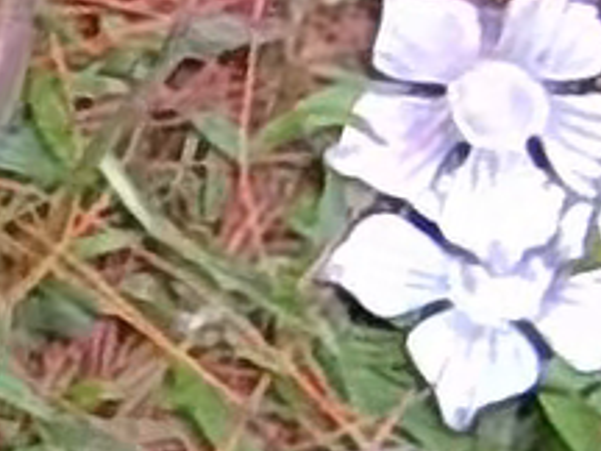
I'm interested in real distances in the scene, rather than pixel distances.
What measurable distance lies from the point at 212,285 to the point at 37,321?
0.151 ft

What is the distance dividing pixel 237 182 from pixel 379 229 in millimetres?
38

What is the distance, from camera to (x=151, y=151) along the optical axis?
479 millimetres

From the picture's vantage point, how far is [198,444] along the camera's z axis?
1.524 feet

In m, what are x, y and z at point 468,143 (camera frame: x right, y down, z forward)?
(0.043, -0.021, 0.490)

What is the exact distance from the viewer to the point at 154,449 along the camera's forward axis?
1.524ft

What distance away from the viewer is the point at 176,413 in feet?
1.528

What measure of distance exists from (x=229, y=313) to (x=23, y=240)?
0.054m

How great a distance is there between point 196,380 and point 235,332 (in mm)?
15

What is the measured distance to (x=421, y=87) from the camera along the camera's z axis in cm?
49.5

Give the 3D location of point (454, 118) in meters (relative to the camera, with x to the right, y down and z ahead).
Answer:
(0.039, -0.027, 0.491)

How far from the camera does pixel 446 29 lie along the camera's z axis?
1.645ft

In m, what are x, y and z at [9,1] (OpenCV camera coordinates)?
(-0.064, -0.049, 0.411)

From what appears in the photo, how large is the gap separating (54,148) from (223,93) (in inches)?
1.98

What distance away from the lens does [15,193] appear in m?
0.463

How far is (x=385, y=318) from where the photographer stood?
18.74 inches

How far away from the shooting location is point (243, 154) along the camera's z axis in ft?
1.585
